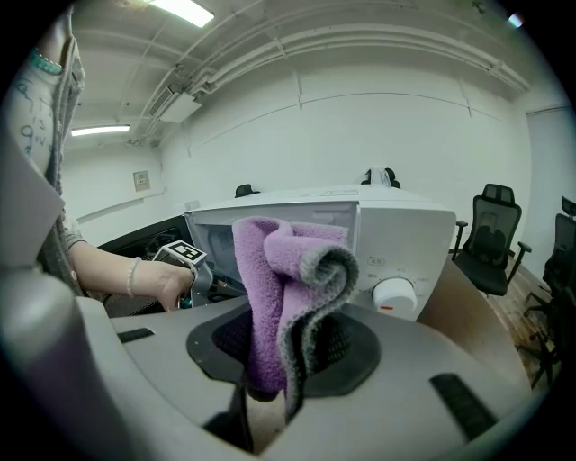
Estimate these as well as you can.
<question>So is the surface at [316, 151] further from the camera than 8 feet, would you say? Answer yes or no.</question>
<answer>No</answer>
<question>is the surface at [207, 176] closer than 20 feet to the camera
Answer yes or no.</question>
<answer>Yes</answer>
<question>In the actual world, the surface at [226, 114] is how far from the surface at [358, 239] (feet)? Digits only.</question>
<answer>9.7</answer>
<question>distance from camera to the surface at [404, 145] (feet)? Digits only.</question>
<answer>4.0</answer>
